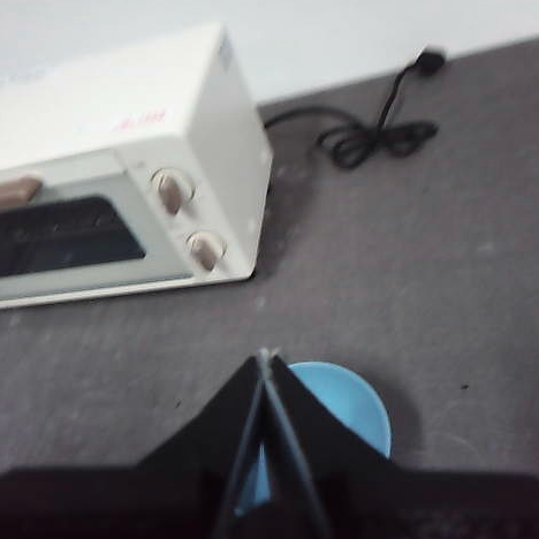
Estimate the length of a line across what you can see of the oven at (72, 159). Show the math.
True span ≈ 25.2 cm
Endpoints: (48, 72), (109, 295)
Span in pixels = √((109 − 48)² + (295 − 72)²) = 231 px
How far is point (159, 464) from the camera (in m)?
0.079
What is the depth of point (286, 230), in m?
0.595
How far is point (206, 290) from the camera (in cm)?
56.6
